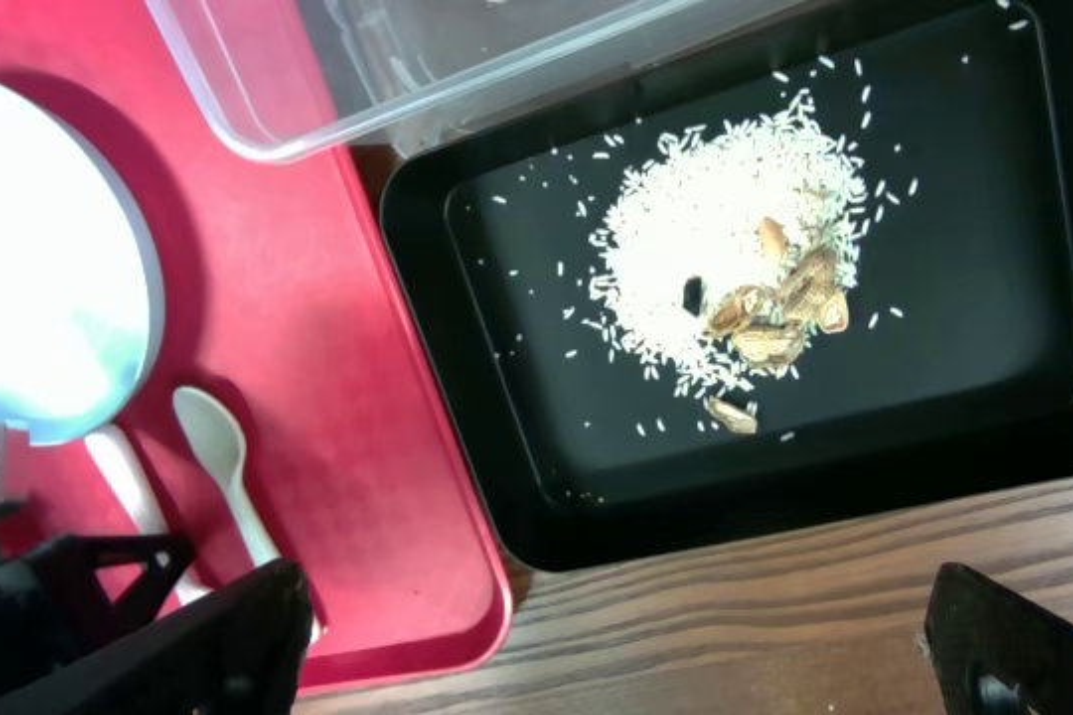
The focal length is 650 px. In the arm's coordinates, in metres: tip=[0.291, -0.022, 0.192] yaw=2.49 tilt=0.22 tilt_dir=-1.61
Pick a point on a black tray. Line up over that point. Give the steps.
Black tray: at (1014, 388)
Spot straight below the gripper: (677, 326)
Error right in the picture ≈ 0.143 m
Error up in the picture ≈ -0.021 m
Picture right, in the arm's axes = (cos(yaw), sin(yaw)) = (cos(2.49), sin(2.49)) = (-0.795, 0.606)
Picture up, in the arm's axes = (-sin(yaw), cos(yaw)) = (-0.606, -0.795)
Move = error right × picture right + error up × picture up = 0.143 × (-0.795, 0.606) + (-0.021) × (-0.606, -0.795) = (-0.101, 0.103) m
New position = tip + move = (0.291, -0.022) + (-0.101, 0.103) = (0.190, 0.081) m
Length of the move = √((-0.101)² + 0.103²) = 0.144 m
Lined up already (within 0.02 m)? 0.144 ≥ 0.02, so no
